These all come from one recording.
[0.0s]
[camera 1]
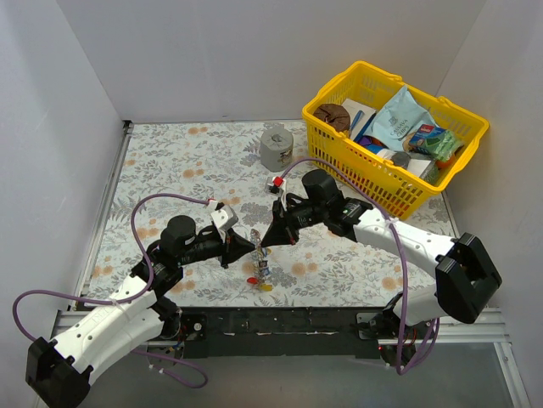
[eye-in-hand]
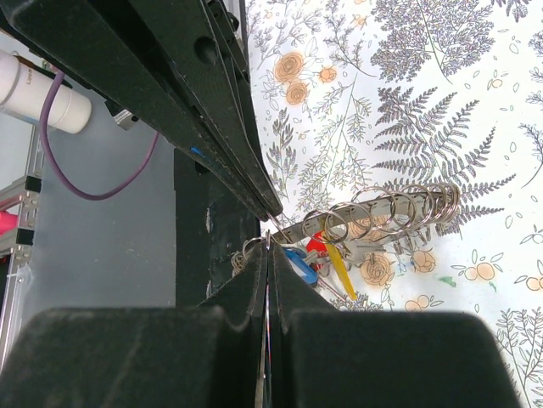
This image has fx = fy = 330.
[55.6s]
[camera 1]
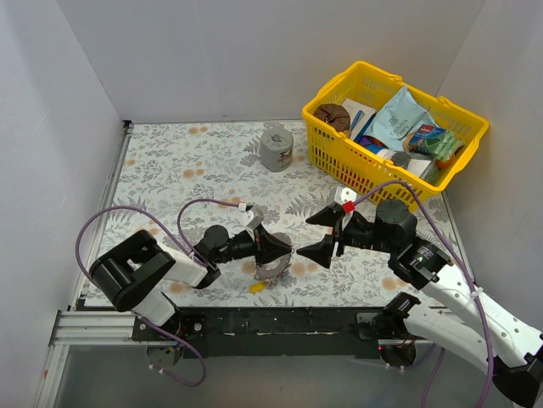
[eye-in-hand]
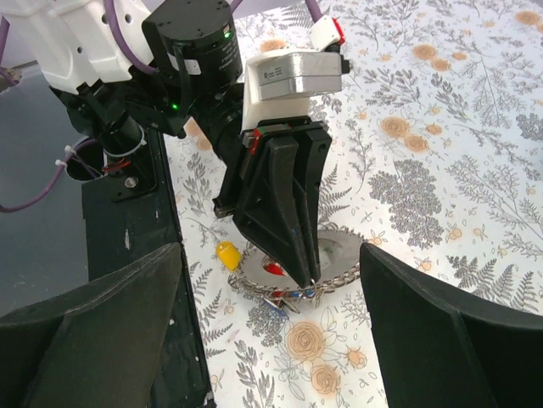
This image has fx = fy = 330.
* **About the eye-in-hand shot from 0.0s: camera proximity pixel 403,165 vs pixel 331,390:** pixel 331,390
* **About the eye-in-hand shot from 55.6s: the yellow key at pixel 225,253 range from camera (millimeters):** 399
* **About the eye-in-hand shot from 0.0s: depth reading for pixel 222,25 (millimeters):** 152
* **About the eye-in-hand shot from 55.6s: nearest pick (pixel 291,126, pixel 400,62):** pixel 291,126
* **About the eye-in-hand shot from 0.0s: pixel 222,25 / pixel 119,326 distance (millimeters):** 153
